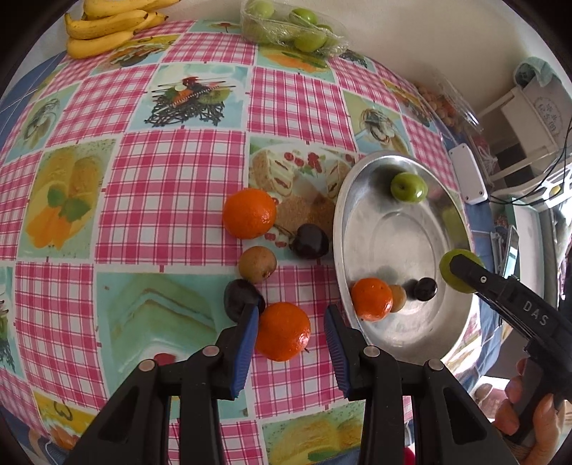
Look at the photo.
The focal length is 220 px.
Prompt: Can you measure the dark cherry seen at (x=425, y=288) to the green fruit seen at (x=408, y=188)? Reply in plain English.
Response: 10.7 centimetres or so.

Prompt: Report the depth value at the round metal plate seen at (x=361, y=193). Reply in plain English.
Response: About 20.7 centimetres.

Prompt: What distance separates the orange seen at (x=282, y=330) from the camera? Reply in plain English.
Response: I'd estimate 12.3 centimetres.

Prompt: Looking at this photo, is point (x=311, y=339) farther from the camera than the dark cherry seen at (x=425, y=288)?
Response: No

